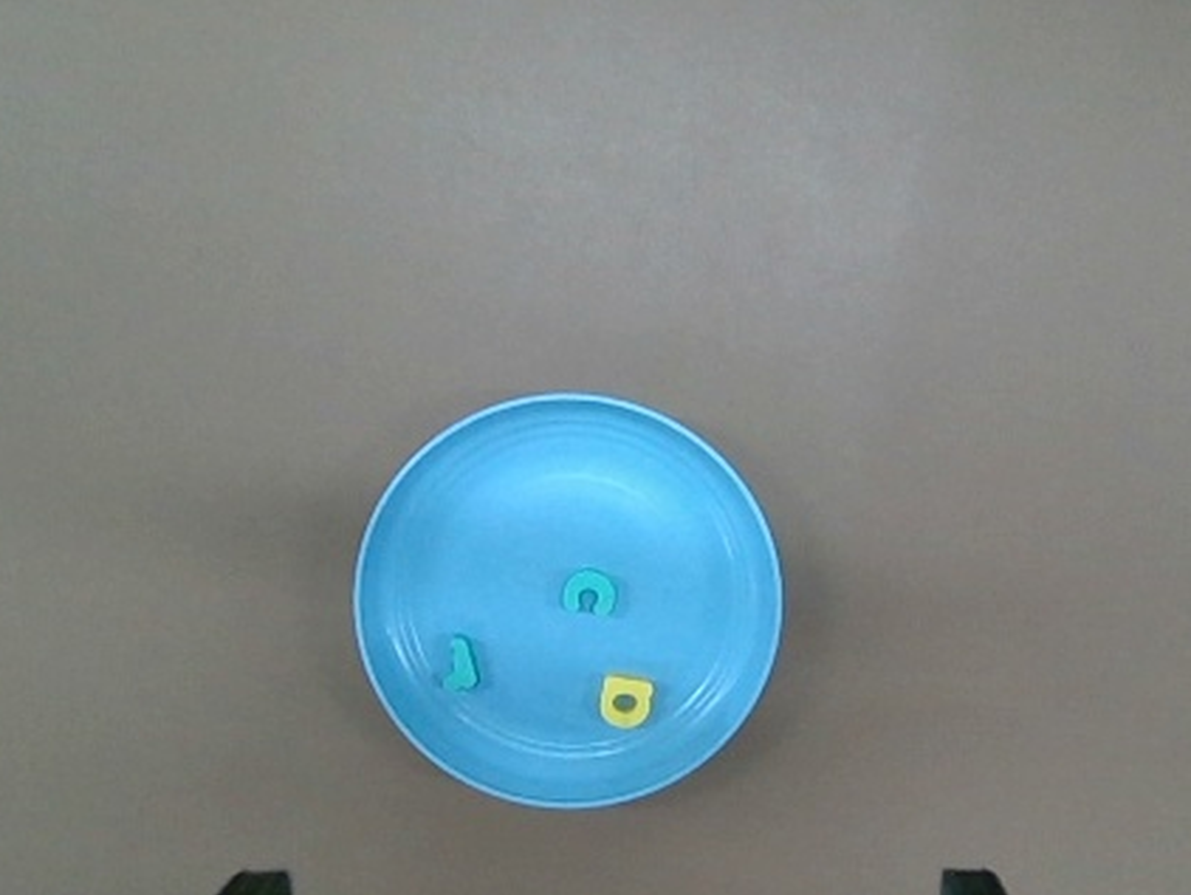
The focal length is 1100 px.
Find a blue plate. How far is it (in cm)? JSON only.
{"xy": [571, 566], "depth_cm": 52.9}
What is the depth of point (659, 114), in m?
0.505
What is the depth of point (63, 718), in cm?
53.3
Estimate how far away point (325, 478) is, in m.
0.522
